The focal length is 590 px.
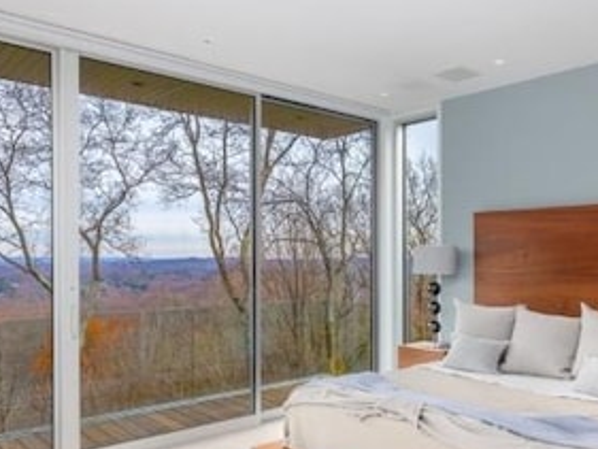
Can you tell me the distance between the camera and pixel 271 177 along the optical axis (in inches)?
215

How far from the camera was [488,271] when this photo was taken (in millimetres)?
5039

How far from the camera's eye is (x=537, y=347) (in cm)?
403

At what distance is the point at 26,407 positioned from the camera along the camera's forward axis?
424 centimetres

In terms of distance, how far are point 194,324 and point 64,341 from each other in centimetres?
99

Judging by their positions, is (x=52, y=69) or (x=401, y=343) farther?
(x=401, y=343)

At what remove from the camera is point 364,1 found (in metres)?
3.60

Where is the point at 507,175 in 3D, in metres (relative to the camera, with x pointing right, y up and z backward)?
(1.84, 0.42, -5.01)

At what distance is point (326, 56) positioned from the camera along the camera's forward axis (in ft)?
15.1

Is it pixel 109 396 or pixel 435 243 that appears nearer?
pixel 109 396

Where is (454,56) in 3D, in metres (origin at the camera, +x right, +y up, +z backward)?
(1.19, 1.25, -4.44)

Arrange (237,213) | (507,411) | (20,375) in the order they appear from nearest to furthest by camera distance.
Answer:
(507,411) → (20,375) → (237,213)

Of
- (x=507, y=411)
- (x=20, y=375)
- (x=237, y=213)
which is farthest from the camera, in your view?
(x=237, y=213)

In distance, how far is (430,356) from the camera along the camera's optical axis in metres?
5.08

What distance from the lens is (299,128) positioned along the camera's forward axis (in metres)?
5.73

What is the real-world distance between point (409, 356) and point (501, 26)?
9.60 feet

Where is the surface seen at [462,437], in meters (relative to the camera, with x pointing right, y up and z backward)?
(0.77, -1.00, -2.62)

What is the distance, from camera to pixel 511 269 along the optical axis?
15.8 ft

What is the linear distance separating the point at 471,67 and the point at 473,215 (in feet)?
4.38

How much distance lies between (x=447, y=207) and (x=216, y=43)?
8.29 feet

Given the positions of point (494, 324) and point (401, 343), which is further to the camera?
point (401, 343)

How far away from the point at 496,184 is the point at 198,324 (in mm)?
2823

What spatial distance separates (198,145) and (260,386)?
211 centimetres
